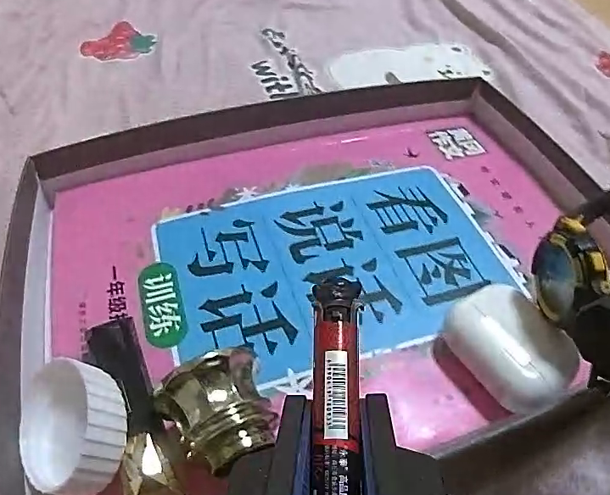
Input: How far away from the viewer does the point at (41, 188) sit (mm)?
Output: 279 mm
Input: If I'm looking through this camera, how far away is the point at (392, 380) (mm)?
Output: 210 mm
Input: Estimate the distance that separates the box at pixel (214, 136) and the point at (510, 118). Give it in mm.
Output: 187 mm
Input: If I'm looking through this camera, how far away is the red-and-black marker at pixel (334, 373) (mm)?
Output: 114 mm
